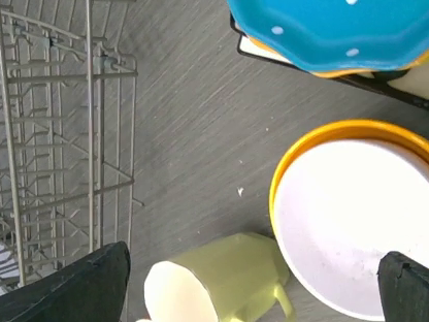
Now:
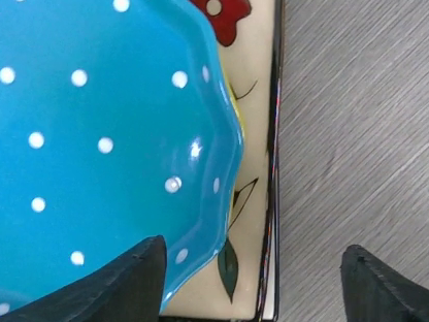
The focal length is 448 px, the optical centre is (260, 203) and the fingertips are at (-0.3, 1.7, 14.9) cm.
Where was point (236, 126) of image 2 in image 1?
out of view
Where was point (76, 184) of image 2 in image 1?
out of view
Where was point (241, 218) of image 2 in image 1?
out of view
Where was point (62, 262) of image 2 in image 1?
[336, 1]
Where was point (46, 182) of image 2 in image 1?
out of view
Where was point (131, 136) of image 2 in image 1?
out of view
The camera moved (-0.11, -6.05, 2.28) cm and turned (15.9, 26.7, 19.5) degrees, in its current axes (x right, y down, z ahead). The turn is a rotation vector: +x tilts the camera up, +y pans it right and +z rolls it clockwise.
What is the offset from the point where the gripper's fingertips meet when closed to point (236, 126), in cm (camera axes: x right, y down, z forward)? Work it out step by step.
Match in image 1: out of view, so can't triangulate
Depth ≈ 19.9 cm
Right of the camera = (x − centre x) × depth ÷ focal length = (236 − 260) × 19.9 ÷ 448 = -1.1 cm
Down from the camera = (y − centre y) × depth ÷ focal length = (126 − 203) × 19.9 ÷ 448 = -3.4 cm
From the fingertips = (right, down, depth) − fingertips = (-1.1, -3.4, 19.9) − (-0.3, 1.7, 14.9) = (-0.8, -5.1, 5.0) cm
If I closed now, would that point be between the fingertips? no
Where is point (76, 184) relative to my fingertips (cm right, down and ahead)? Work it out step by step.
Match in image 1: out of view, so can't triangulate
Depth ≈ 22.2 cm
Right of the camera = (x − centre x) × depth ÷ focal length = (76 − 260) × 22.2 ÷ 448 = -9.1 cm
Down from the camera = (y − centre y) × depth ÷ focal length = (184 − 203) × 22.2 ÷ 448 = -0.9 cm
From the fingertips = (right, down, depth) − fingertips = (-9.1, -0.9, 22.2) − (-0.3, 1.7, 14.9) = (-8.8, -2.6, 7.3) cm
If I closed now, would that point be between the fingertips? no
